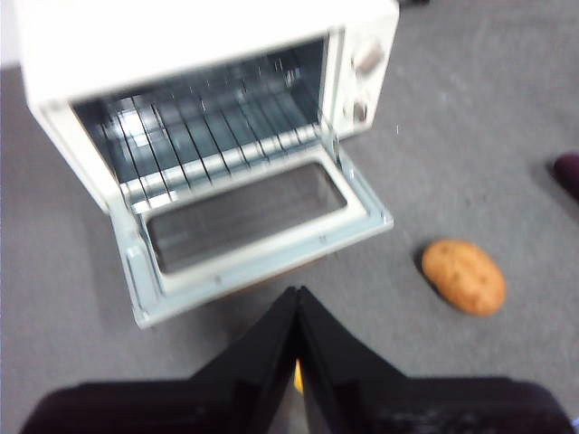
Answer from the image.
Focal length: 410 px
Operator: Judge whether the surface at [143, 344] lies more than 10 in away from the camera. Answer yes or no.
Robot: Yes.
Operator: What's the distance to the surface at [51, 104] from the camera position?
Robot: 13.5 in.
Operator: Give me the depth of the surface at [504, 164].
Robot: 22.5 in.
